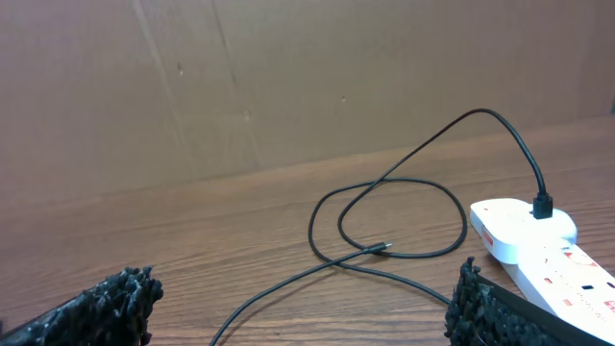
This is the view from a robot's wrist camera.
1. How far laterally do the gripper fingers have to travel to be aligned with the black plug at [543, 201] in millimetres? Use signs: + is left.
-209
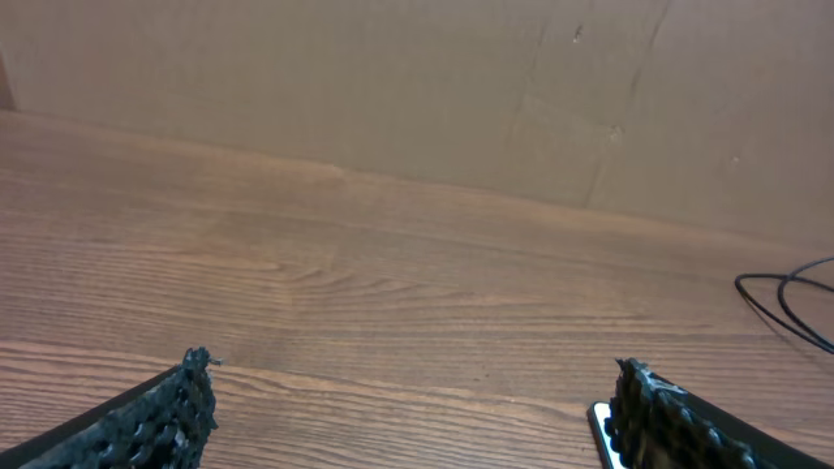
2. How far laterally do the gripper fingers have to travel to be aligned with the phone at [597, 405] in millimetres? Positive means left.
-132
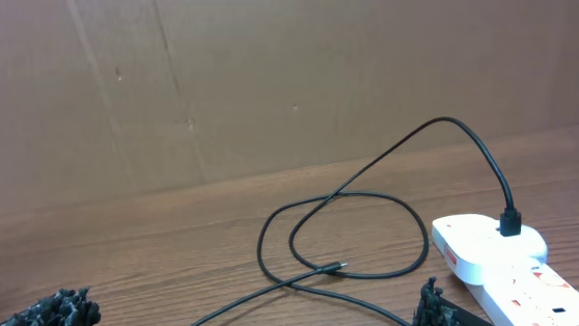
3. How far laterally do the gripper fingers have to travel to be aligned with the black plug at [511, 216] in millimetres? Positive means left.
-209
